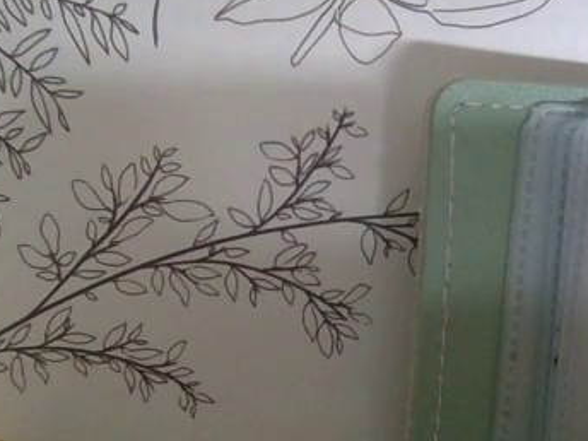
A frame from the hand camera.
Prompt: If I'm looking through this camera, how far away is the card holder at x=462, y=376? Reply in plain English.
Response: Approximately 0.090 m.

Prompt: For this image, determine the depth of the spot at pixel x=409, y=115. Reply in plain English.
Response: Looks like 0.096 m.

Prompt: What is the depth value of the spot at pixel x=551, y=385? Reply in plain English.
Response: Maybe 0.088 m.

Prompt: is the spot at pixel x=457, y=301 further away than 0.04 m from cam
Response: Yes

